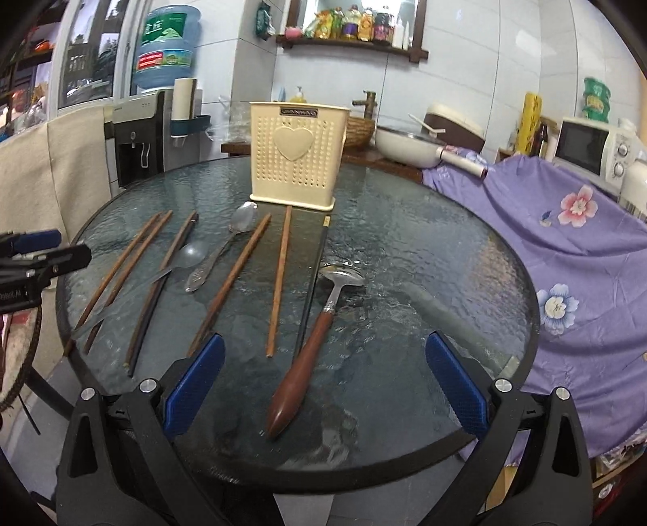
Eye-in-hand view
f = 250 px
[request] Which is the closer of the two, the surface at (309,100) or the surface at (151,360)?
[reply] The surface at (151,360) is nearer the lens.
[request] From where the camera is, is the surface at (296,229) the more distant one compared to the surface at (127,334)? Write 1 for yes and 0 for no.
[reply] 1
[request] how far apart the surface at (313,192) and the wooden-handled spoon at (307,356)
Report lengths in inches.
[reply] Looks like 10.6 inches.
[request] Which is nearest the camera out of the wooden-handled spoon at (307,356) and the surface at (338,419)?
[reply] The surface at (338,419), it seems.
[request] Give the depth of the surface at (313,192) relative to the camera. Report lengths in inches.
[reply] The camera is 14.3 inches from the surface at (313,192).
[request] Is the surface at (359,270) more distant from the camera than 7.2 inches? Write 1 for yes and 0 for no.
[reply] 1
